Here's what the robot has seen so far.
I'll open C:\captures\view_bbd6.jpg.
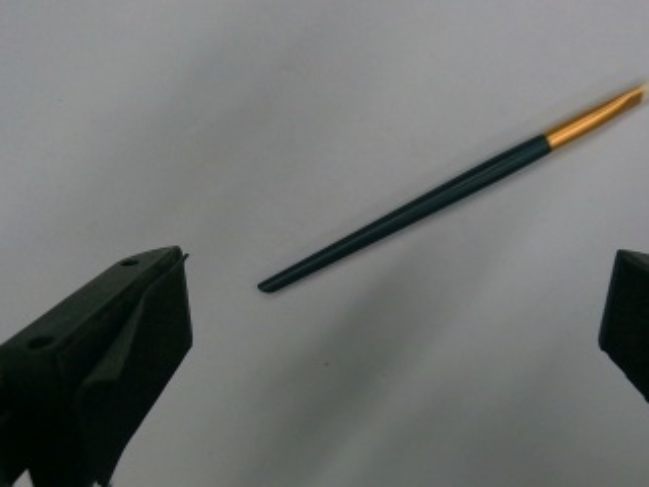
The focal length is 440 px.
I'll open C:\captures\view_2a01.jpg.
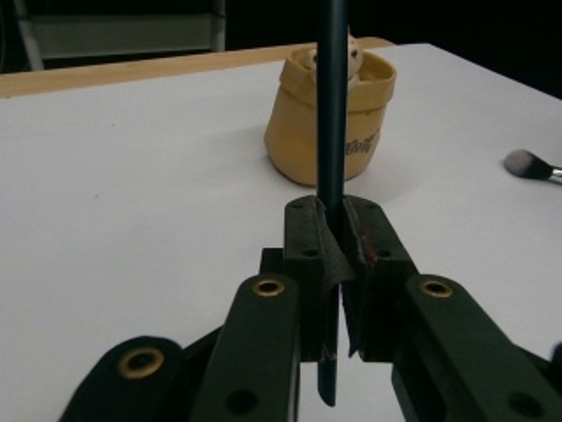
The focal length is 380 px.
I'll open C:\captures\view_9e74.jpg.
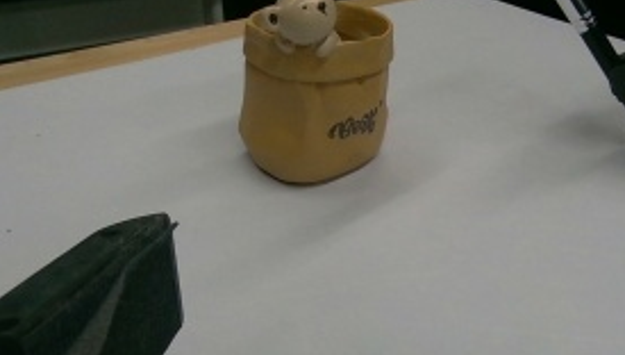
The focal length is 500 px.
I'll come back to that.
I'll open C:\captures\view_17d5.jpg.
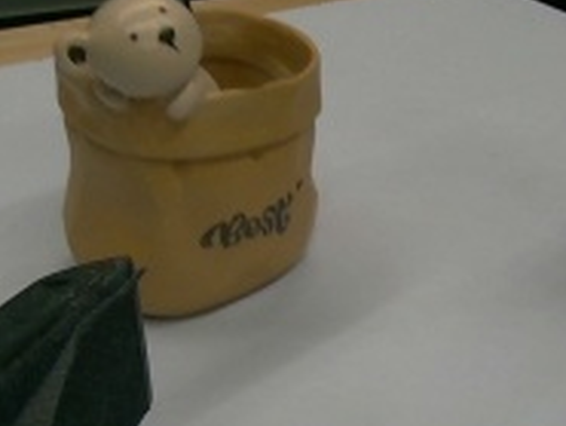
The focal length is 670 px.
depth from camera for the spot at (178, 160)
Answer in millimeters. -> 194 millimeters
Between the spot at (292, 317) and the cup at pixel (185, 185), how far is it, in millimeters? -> 62 millimeters
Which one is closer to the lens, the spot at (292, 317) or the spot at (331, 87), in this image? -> the spot at (292, 317)
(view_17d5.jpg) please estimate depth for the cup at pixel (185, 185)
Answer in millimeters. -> 198 millimeters
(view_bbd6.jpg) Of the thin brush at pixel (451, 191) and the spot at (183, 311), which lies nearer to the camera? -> the spot at (183, 311)
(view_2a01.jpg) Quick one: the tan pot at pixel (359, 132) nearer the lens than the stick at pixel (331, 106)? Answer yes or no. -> no
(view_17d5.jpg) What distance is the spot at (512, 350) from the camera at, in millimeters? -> 217 millimeters
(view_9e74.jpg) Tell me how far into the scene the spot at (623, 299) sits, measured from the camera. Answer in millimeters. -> 207 millimeters
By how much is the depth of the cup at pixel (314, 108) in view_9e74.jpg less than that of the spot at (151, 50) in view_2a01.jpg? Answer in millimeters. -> 1376 millimeters
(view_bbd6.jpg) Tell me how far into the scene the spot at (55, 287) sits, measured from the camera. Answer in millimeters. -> 162 millimeters
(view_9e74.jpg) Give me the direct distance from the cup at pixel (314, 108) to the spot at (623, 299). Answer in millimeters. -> 171 millimeters
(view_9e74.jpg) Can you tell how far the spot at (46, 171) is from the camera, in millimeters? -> 283 millimeters
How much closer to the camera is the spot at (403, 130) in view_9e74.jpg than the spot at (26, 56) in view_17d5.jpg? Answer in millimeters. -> 106 millimeters
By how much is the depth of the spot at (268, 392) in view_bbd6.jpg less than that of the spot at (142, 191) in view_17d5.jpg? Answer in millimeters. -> 42 millimeters
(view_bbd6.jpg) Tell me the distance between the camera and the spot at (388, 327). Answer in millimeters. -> 154 millimeters
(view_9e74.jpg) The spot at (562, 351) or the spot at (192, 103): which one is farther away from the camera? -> the spot at (192, 103)
